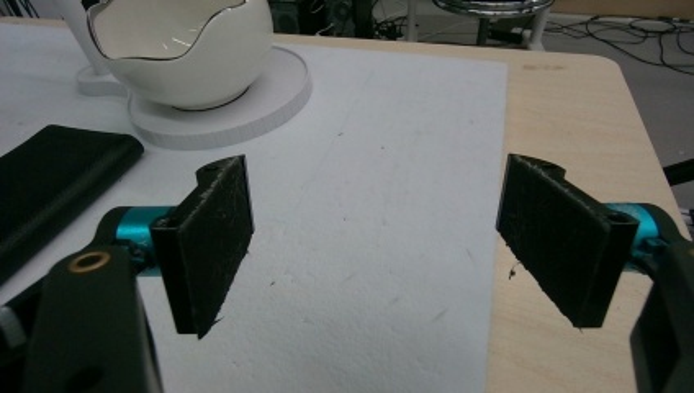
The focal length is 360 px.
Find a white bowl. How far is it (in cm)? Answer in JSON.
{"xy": [193, 48], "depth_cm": 24.0}
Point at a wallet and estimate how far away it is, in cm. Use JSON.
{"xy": [61, 167], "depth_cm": 24.9}
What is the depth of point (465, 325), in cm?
16.9
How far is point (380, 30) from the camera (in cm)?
195.5
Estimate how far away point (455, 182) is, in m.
0.237
